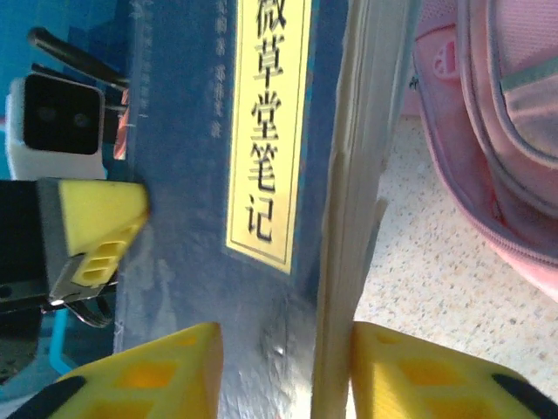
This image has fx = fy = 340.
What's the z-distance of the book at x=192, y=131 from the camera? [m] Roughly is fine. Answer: 0.12 m
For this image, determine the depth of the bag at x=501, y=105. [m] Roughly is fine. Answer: 0.18 m
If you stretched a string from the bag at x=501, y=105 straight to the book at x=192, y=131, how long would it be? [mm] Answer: 163 mm
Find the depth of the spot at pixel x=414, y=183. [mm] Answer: 303 mm
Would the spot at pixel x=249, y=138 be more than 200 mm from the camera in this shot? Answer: No
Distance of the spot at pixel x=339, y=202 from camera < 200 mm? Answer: Yes
